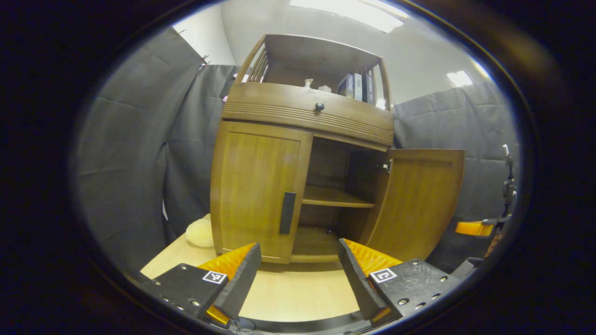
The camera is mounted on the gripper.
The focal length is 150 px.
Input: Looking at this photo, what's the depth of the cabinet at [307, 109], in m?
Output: Approximately 0.333m.
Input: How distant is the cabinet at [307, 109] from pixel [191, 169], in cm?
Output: Approximately 92.6cm.
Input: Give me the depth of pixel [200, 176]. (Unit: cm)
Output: Approximately 86.8cm.
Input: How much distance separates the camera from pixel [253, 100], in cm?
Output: Approximately 30.7cm.
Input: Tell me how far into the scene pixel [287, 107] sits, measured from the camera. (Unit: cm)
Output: Approximately 32.3cm.
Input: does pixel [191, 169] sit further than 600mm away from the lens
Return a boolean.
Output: True
